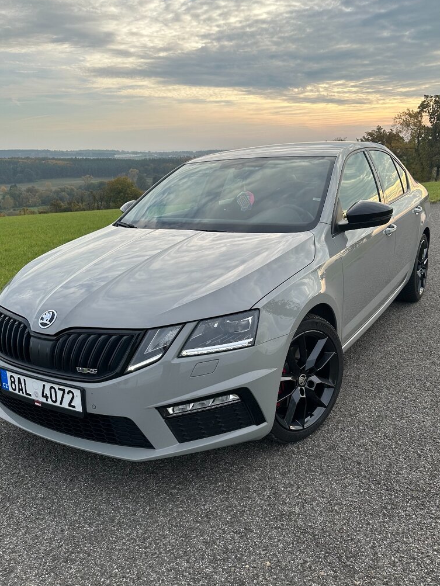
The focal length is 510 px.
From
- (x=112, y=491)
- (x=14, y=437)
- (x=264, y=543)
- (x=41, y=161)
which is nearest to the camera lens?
(x=264, y=543)

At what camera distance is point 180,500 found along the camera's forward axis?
2.37m

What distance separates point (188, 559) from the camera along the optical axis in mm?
2010

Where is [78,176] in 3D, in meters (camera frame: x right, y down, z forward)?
(-16.89, -13.87, 60.87)

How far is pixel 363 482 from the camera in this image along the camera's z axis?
2.46 metres

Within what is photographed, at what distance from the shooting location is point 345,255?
3.23m

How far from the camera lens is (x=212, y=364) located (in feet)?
7.38

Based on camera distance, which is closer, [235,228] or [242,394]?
[242,394]

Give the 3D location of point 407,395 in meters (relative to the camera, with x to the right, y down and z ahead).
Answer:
(1.25, 0.68, 3.36)

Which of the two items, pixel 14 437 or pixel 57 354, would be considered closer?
pixel 57 354

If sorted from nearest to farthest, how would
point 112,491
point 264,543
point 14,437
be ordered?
point 264,543 → point 112,491 → point 14,437

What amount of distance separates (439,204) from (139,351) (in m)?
16.2

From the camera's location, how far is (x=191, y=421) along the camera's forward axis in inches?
90.3

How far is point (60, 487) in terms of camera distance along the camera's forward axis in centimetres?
251

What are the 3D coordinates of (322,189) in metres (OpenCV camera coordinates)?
(0.67, -0.68, 3.36)

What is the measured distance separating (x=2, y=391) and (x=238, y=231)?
165 centimetres

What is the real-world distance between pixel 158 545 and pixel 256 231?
1.87 m

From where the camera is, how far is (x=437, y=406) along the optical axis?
3188 mm

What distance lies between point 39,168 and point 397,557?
2656 inches

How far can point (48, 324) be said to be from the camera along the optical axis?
7.93 feet

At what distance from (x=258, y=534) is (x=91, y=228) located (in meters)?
21.3

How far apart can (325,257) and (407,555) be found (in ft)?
5.26
